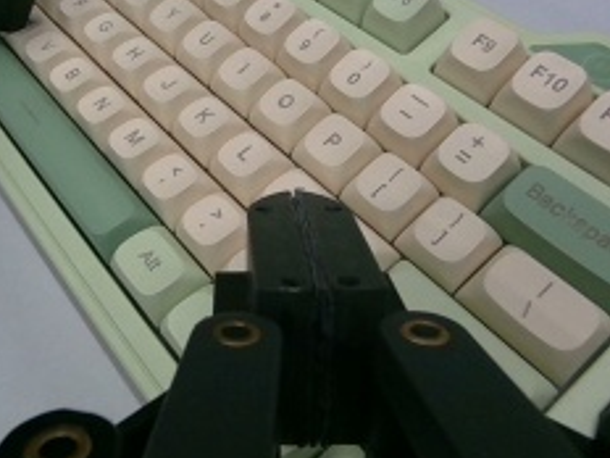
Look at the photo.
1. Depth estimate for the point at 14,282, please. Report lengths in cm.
17.3 cm
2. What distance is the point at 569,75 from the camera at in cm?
14.4 cm
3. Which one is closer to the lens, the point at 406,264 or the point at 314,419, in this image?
the point at 314,419
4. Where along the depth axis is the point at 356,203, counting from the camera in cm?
14.4 cm
